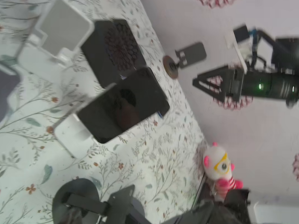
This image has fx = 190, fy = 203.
Give me the side offset to the dark phone at (124, 108), measured from the fingertips. Roughly is fine.
Answer:
Probably 0.04m left.
Determine the left-right offset of the white phone stand at (72, 135) from the fingertips. Roughly is fine.
Answer:
0.13m left, approximately.
